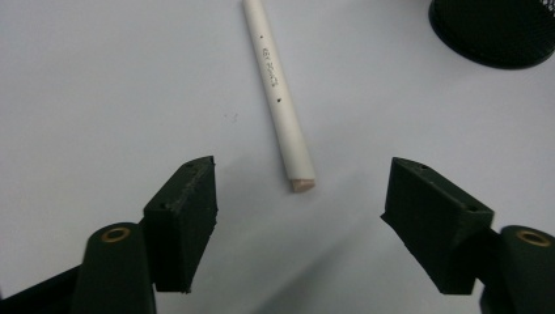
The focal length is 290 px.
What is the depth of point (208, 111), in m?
0.161
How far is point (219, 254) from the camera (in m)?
0.128
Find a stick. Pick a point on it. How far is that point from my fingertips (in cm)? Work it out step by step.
Where the fingertips would meet: at (301, 176), depth ≈ 11.4 cm
Stick: at (278, 92), depth ≈ 15.2 cm
Forward = object depth − fingertip depth = 15.2 − 11.4 = 3.8 cm
Right of the fingertips ≈ -0.9 cm
Down from the fingertips ≈ -4.2 cm
Straight-line distance = √(forward² + right² + down²) = √(3.8² + (-0.9)² + (-4.2)²) = 5.7 cm
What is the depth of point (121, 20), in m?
0.193
